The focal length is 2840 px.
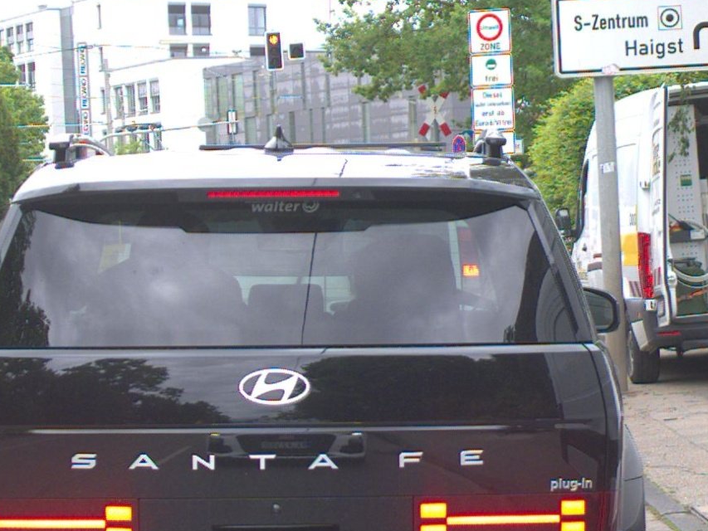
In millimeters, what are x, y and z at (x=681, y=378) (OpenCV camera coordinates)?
(2911, 1003, 25268)

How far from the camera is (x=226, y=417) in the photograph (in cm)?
671

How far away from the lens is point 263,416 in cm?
661

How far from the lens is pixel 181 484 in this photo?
6.66 m

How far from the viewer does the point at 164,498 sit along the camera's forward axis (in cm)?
670

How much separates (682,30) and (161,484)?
17.8 metres

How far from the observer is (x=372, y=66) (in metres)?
65.9

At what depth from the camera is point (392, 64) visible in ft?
217

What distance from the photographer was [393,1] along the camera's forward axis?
63.3 metres

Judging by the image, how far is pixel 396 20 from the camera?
65395 mm

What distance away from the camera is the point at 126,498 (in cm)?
676

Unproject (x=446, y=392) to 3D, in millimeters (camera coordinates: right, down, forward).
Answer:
(217, 294, 6632)

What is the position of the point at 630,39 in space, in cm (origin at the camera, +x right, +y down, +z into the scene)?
(234, -190, 2406)
